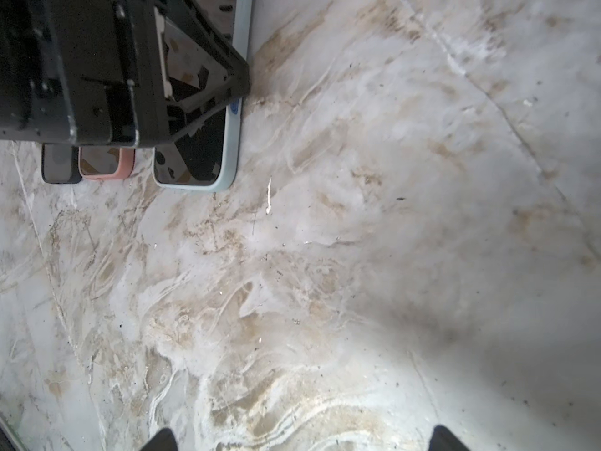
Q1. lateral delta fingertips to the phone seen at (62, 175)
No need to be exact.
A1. The TCP must translate sideways to align with the phone seen at (62, 175), by 9 inches to the left.

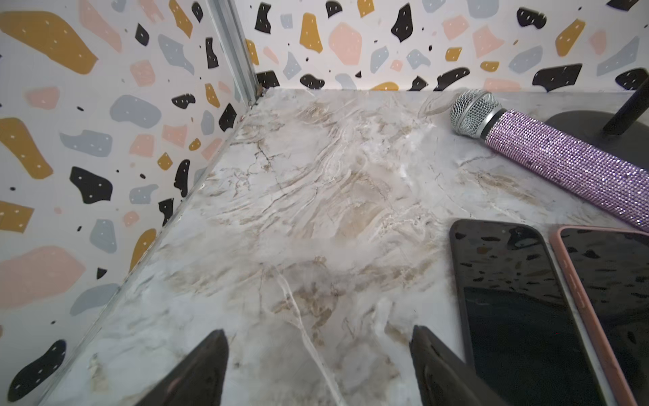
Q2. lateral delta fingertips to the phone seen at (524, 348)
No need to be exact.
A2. The TCP must translate sideways to align with the phone seen at (524, 348), by 6 inches to the right.

